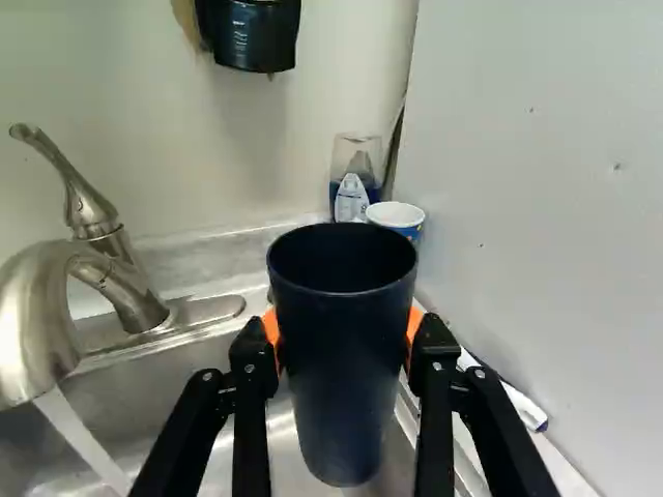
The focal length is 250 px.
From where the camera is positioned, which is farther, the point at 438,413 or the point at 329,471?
the point at 329,471

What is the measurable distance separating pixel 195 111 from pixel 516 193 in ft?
1.331

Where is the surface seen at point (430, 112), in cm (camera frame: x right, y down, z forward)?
(11.8, -19.7, 33.0)

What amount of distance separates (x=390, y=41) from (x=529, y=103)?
25.7 centimetres

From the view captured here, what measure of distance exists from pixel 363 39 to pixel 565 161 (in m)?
0.321

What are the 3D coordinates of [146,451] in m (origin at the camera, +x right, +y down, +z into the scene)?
(-0.305, 0.301, 0.373)

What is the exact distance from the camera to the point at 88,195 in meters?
0.254

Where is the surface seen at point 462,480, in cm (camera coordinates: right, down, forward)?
(11.2, 20.7, 22.5)

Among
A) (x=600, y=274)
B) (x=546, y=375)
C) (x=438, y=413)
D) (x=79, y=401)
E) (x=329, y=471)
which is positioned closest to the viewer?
(x=438, y=413)

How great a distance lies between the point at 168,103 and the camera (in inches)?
12.44

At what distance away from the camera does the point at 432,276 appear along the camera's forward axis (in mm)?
384

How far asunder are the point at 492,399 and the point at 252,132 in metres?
0.415

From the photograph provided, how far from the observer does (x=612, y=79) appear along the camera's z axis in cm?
16.4

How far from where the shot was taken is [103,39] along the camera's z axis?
0.860ft

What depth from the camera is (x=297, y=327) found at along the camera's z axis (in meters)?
0.102

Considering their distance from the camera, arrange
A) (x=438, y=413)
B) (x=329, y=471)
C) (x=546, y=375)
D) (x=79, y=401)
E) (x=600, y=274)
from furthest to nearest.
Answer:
(x=79, y=401)
(x=546, y=375)
(x=600, y=274)
(x=329, y=471)
(x=438, y=413)

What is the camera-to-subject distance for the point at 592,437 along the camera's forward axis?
0.707 feet

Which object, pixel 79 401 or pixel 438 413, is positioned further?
pixel 79 401

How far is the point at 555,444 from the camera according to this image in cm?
24.7

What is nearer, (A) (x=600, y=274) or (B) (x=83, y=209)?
(A) (x=600, y=274)

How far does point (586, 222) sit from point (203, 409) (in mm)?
288

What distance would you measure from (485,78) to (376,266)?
0.248 m

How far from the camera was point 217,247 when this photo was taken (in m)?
0.421
